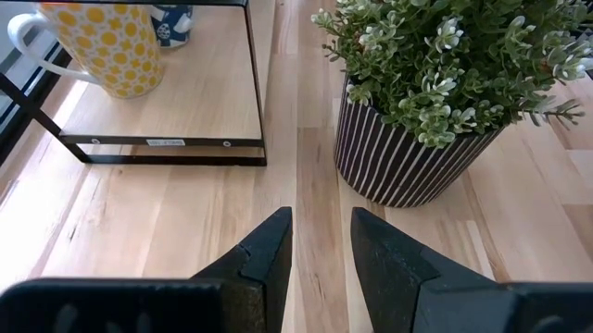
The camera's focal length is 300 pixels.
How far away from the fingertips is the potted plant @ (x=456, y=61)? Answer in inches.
From the end effector fingertips to the potted plant @ (x=456, y=61) it is 4.8 inches.
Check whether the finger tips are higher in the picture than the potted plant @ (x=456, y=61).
No.
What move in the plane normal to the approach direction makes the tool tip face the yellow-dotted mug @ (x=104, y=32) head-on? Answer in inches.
In the wrist camera view, aligning the jaws with the yellow-dotted mug @ (x=104, y=32) takes a move of 7.0 inches to the left and 3.1 inches up.
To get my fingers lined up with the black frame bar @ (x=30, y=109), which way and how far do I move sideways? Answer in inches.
The side-to-side move that centers the gripper on the black frame bar @ (x=30, y=109) is 9.8 inches to the left.
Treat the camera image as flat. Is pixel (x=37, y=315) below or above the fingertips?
In the camera image, pixel (x=37, y=315) is below the fingertips.
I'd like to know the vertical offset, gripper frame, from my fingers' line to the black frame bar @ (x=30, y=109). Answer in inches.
The tool-frame vertical offset from the gripper line to the black frame bar @ (x=30, y=109) comes out to 0.6 inches up.
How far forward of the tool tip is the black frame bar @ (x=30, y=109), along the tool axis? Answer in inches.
In the gripper's forward direction, the gap from the tips to the black frame bar @ (x=30, y=109) measures 6.7 inches.
